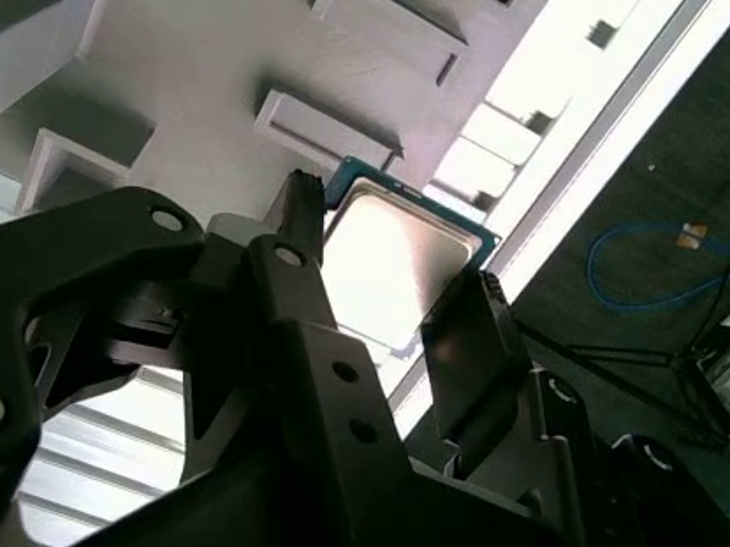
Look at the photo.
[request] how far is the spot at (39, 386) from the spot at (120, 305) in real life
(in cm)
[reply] About 1.7 cm, straight-line.
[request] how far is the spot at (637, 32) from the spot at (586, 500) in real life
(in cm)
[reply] About 23.5 cm, straight-line.
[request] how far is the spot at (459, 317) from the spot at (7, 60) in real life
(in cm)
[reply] About 14.0 cm, straight-line.
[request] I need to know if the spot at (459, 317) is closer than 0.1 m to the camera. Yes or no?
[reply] no
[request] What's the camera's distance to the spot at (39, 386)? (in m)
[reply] About 0.090 m.
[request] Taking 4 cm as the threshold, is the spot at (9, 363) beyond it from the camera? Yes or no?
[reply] yes
